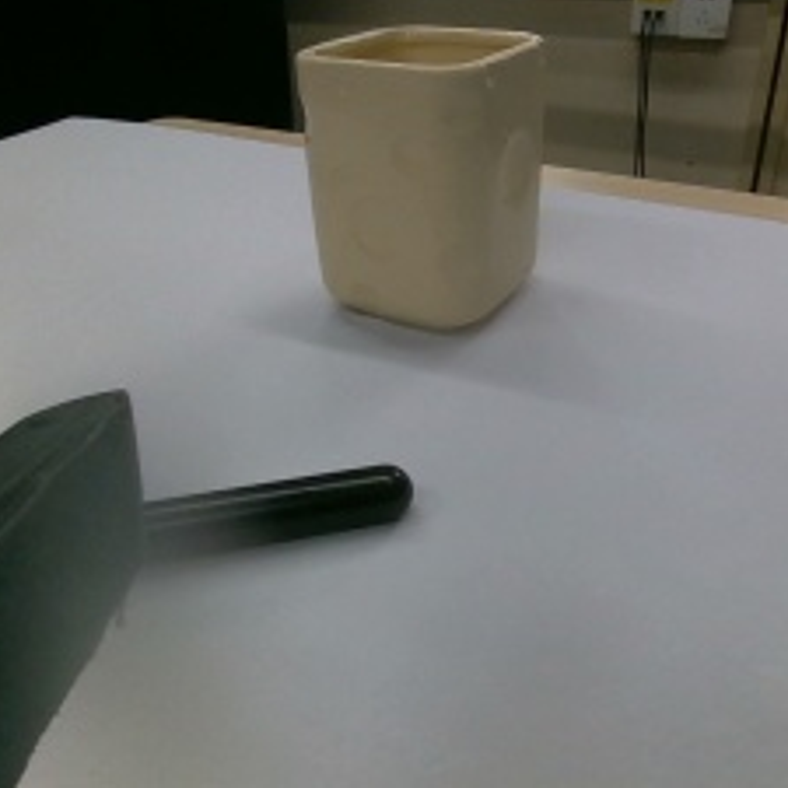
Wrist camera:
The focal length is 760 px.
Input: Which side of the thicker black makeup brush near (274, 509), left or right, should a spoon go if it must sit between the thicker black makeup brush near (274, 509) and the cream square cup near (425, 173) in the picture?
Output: Right.
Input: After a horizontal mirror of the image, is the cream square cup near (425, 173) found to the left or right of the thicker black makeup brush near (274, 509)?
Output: Left.
